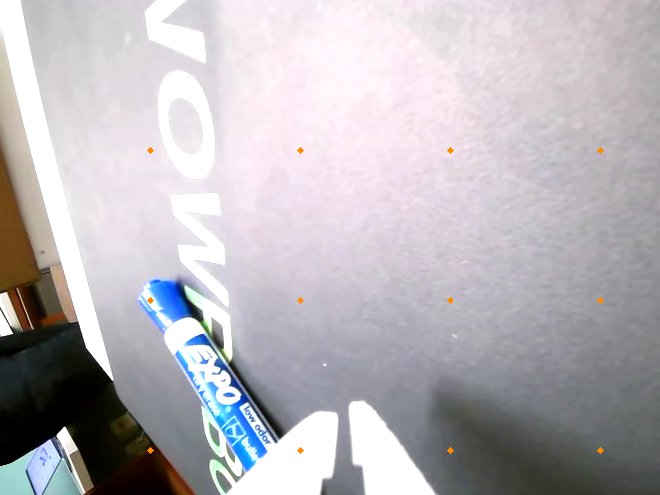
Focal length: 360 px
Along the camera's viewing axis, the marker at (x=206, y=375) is 16.0 cm out.
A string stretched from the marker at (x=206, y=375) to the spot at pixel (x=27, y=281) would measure 60.7 cm.
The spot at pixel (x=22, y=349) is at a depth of 82.8 cm.
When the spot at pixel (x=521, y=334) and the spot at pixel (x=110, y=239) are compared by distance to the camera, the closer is the spot at pixel (x=521, y=334).
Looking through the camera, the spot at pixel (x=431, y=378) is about 9.7 cm away.
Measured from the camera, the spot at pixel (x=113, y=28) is 15.3 cm away.
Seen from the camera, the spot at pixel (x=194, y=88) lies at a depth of 12.7 cm.
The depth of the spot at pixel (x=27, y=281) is 58.1 cm.
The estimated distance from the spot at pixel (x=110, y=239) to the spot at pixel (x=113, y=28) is 13.1 cm.
